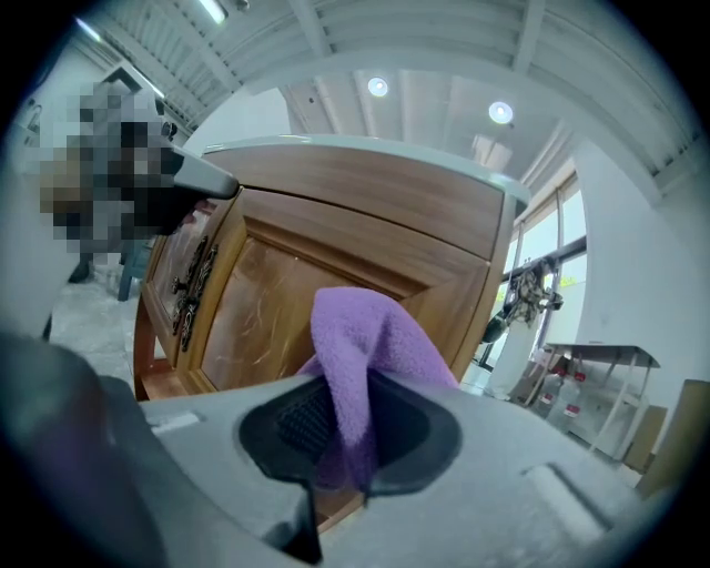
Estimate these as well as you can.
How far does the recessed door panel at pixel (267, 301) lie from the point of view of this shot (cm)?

That's 14.0 cm.

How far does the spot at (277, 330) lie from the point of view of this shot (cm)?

That's 13.4 cm.

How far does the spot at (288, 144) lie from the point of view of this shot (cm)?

That's 16.7 cm.

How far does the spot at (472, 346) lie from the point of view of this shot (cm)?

That's 9.1 cm.

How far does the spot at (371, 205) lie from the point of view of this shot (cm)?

That's 12.6 cm.

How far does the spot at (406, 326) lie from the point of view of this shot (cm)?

That's 9.5 cm.

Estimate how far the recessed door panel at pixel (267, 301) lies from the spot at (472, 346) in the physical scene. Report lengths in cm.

About 16.3 cm.

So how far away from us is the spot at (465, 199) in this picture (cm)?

The spot at (465, 199) sits about 11.1 cm away.

